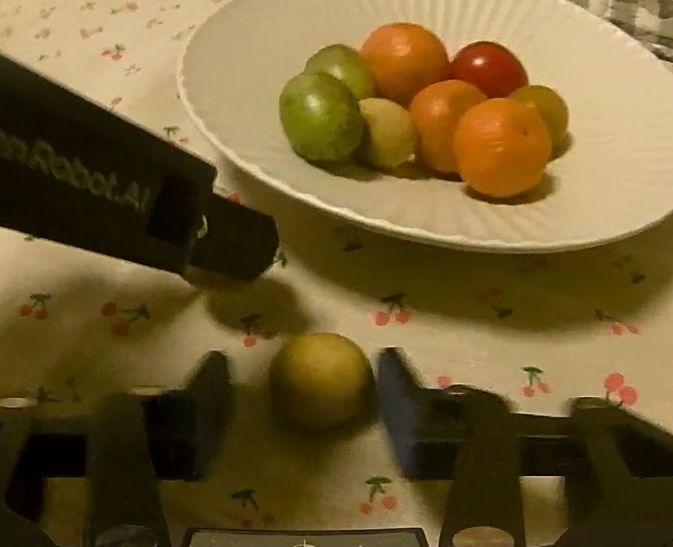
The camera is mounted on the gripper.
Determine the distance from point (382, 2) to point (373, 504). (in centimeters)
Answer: About 24.2 centimeters
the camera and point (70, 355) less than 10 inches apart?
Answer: Yes
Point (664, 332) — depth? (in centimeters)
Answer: About 18.9 centimeters
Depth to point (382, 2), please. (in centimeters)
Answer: About 28.8 centimeters
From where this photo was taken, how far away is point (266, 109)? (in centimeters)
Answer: About 22.8 centimeters
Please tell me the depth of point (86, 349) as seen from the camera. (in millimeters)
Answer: About 176 millimeters
